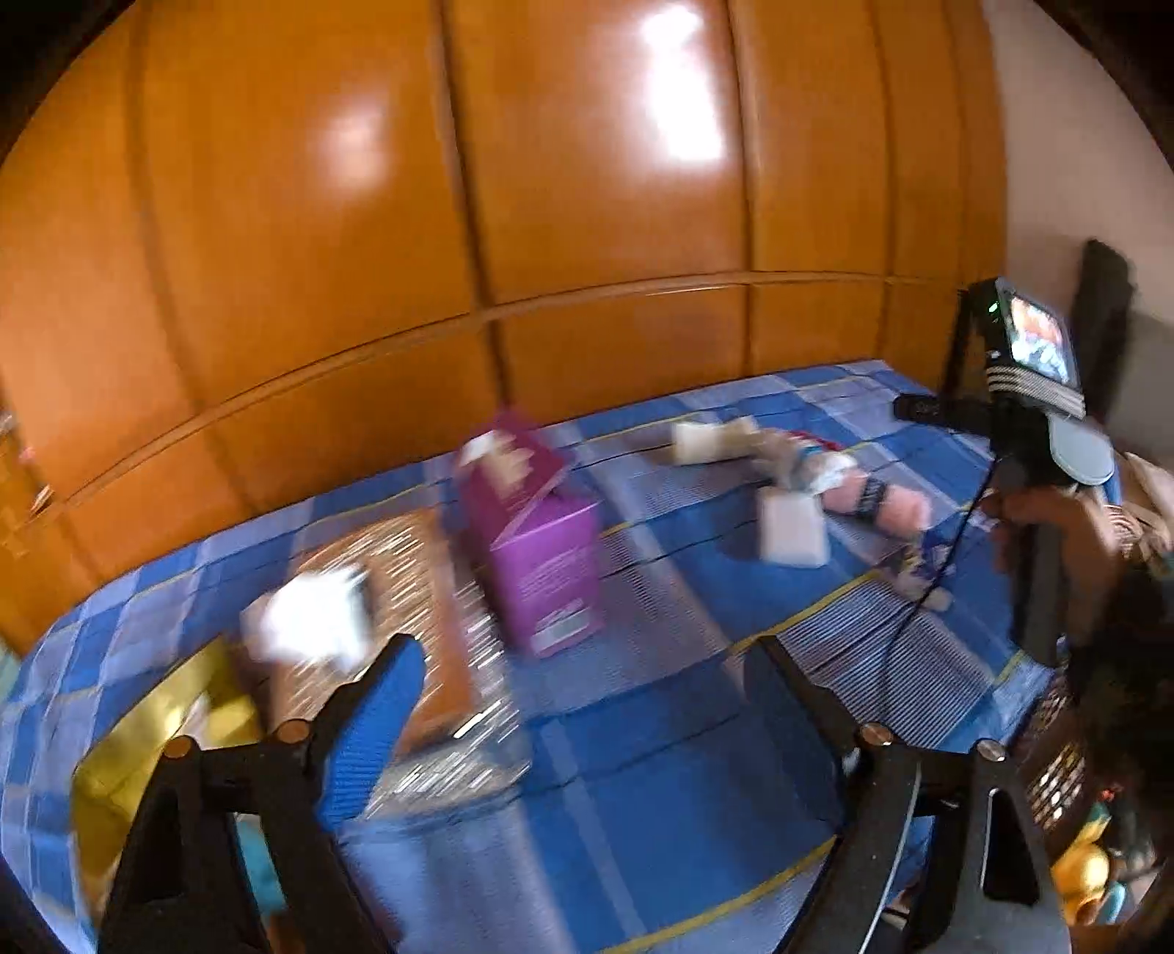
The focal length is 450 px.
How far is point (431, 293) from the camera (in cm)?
45.3
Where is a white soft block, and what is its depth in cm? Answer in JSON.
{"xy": [792, 528], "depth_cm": 37.7}
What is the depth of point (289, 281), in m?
0.374
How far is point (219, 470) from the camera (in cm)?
45.0
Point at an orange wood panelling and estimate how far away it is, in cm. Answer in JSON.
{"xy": [658, 140], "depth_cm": 42.0}
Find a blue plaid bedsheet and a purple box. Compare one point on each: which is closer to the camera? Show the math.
Blue plaid bedsheet: pixel (674, 816), depth ≈ 21.5 cm
Purple box: pixel (532, 528), depth ≈ 24.7 cm
Depths: 21.5 < 24.7
Closer to the camera: blue plaid bedsheet
